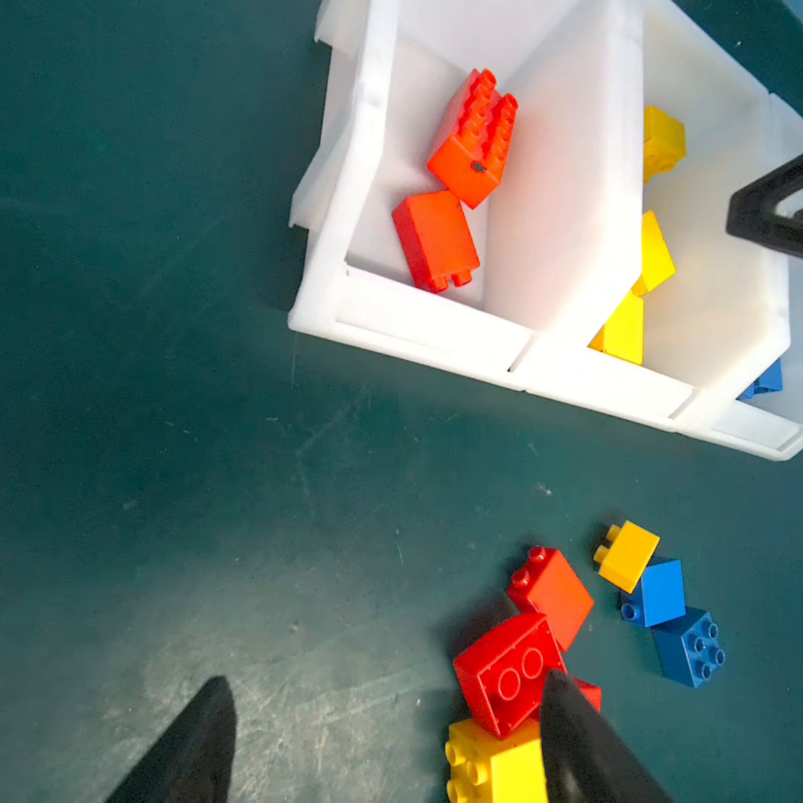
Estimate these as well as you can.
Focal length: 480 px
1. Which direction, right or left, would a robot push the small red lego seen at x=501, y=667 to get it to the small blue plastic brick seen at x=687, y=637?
right
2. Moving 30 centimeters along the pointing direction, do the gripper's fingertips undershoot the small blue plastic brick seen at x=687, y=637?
no
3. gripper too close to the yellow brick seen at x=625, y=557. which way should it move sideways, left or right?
left
